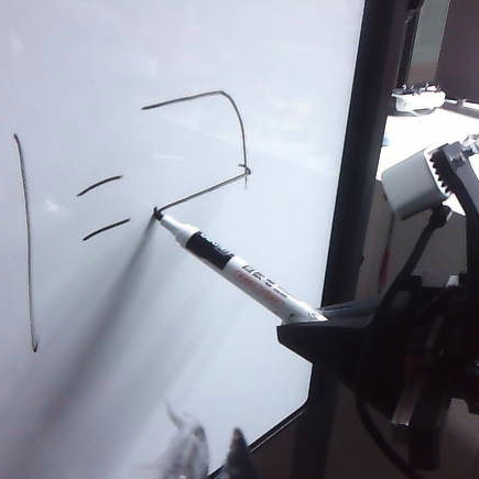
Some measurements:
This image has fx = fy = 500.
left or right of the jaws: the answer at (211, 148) My answer: left.
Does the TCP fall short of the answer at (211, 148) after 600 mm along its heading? No
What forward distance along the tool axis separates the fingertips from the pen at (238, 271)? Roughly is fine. 19 cm more.
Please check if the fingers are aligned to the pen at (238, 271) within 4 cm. No
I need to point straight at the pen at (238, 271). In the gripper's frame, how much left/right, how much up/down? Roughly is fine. Shift 1 cm to the left and 8 cm down.
